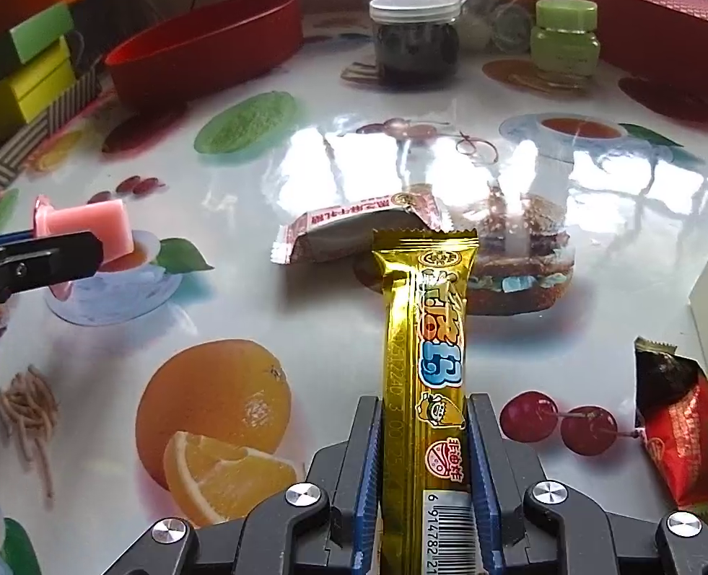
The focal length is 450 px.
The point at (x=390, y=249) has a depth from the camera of 0.143 m.
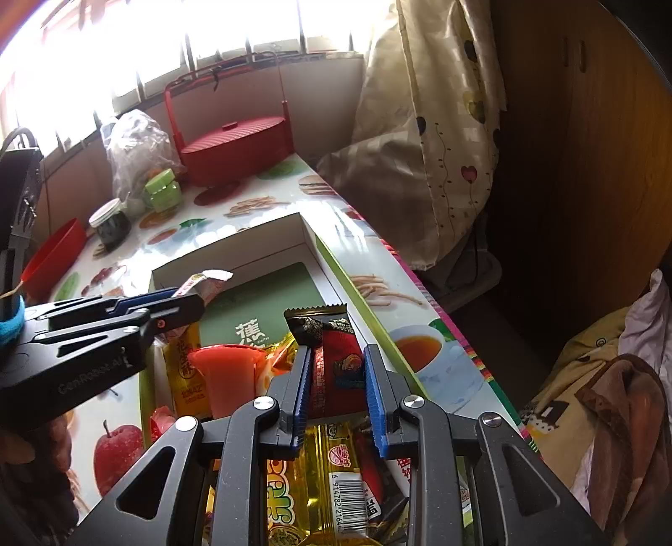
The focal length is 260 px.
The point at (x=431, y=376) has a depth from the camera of 0.145 m.
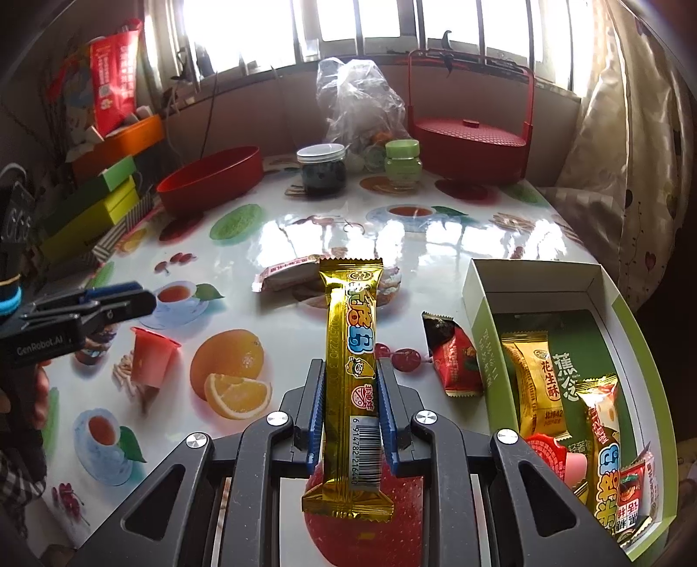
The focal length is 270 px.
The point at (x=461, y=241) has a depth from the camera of 0.257 m.
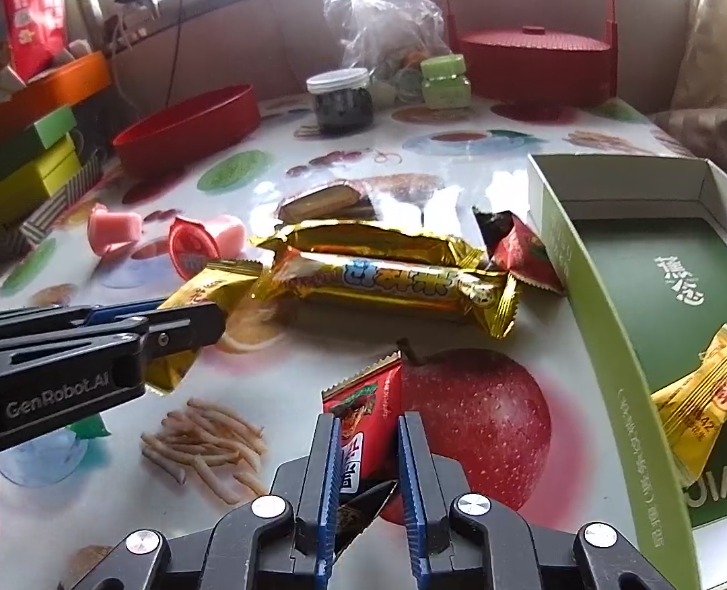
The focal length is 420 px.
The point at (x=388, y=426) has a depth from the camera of 0.115 m.
